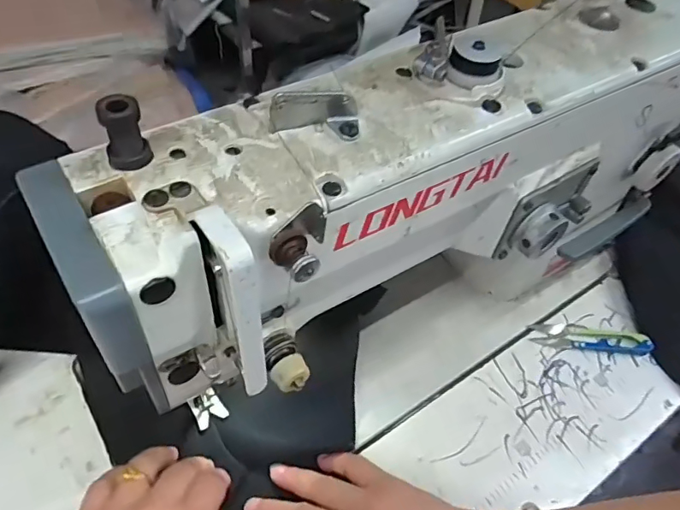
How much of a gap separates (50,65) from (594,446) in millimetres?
1440

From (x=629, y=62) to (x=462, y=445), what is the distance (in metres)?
0.282

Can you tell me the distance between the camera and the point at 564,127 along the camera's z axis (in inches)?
16.45

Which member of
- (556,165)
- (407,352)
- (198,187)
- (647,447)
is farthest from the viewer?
(647,447)

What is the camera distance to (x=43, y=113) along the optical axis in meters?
1.211

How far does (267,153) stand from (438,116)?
0.089 m

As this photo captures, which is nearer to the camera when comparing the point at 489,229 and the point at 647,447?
the point at 489,229

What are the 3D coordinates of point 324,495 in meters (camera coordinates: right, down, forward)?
(-0.010, 0.149, 0.321)

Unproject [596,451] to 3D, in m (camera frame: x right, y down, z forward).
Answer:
(0.196, 0.150, 0.393)

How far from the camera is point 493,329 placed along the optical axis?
0.447 metres

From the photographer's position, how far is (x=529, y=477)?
14.86 inches

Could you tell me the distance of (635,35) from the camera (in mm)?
334

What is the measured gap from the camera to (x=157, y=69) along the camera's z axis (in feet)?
4.612

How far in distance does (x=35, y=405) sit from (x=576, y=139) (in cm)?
46.1

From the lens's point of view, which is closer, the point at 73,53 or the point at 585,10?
the point at 585,10

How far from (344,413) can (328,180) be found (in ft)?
0.703

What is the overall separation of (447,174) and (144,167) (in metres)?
0.143

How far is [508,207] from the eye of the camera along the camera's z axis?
32.0cm

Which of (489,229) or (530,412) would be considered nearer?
(489,229)

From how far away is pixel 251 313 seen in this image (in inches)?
7.89

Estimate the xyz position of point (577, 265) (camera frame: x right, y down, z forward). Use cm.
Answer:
(23.3, 1.0, 50.6)

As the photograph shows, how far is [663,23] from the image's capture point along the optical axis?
1.141ft

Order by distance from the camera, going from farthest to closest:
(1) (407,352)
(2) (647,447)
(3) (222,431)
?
(2) (647,447)
(1) (407,352)
(3) (222,431)
